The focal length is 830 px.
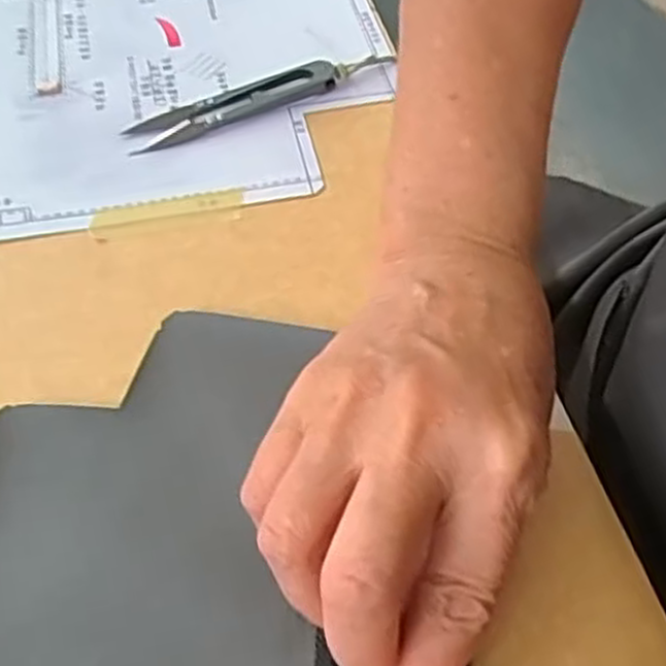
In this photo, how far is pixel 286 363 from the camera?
0.306 metres

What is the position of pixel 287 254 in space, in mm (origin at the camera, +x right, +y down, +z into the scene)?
(-19, -33, 342)

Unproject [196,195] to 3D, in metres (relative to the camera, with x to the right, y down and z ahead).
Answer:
(-0.059, -0.060, 0.358)

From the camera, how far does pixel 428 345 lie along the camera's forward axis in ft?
0.763

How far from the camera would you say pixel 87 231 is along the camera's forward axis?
34.8 cm

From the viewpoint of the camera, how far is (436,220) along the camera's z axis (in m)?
0.270

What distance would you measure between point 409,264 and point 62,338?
0.455 feet

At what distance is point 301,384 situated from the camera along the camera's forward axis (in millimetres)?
245

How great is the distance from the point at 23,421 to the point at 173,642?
96 mm

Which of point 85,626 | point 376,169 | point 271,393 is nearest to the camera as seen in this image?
point 85,626

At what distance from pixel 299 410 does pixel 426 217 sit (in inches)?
3.15

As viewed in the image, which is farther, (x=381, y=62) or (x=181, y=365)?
(x=381, y=62)

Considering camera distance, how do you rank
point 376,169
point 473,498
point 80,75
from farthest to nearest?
point 80,75
point 376,169
point 473,498

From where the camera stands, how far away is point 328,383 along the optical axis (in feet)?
0.770

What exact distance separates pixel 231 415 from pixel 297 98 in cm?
17.3

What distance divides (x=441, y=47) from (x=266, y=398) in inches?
5.50

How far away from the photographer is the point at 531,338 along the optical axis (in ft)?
0.805

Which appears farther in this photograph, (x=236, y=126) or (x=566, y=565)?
(x=236, y=126)

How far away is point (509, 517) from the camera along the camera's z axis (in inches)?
8.63

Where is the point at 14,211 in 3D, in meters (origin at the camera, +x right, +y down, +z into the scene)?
(-0.134, -0.052, 0.353)

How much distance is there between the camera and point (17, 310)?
32.5 cm

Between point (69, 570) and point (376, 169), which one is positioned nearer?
point (69, 570)

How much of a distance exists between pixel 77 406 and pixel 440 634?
0.150 m
